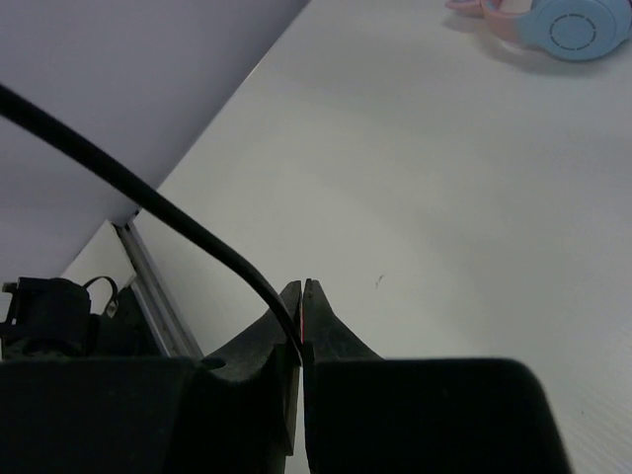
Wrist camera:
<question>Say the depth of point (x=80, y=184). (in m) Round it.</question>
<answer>0.63 m or so.</answer>
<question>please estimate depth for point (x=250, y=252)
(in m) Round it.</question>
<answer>About 0.45 m.</answer>
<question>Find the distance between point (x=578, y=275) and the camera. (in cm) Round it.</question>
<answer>It's roughly 26 cm from the lens.</answer>
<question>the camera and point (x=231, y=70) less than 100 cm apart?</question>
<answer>Yes.</answer>
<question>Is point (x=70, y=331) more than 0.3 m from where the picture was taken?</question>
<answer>Yes.</answer>
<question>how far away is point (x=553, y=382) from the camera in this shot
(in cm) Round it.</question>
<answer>That's 25 cm.</answer>
